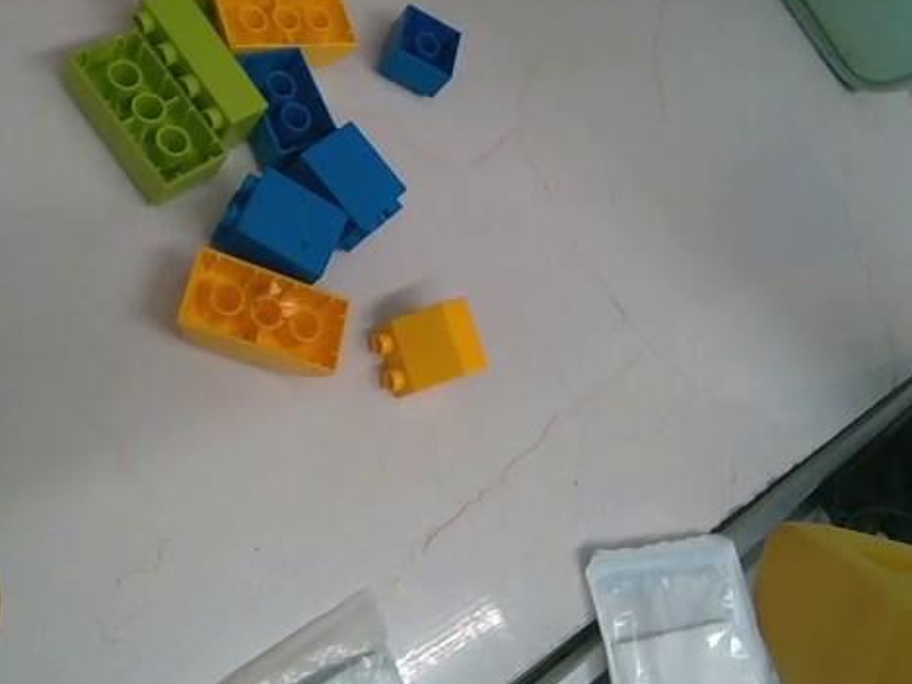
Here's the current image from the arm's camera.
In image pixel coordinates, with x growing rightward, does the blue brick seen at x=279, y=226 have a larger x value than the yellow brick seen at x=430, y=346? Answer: No.
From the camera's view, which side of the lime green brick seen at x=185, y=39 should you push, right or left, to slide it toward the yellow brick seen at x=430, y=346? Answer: Left.
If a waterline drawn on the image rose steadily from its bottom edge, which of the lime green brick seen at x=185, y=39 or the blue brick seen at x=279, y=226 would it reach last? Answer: The lime green brick.
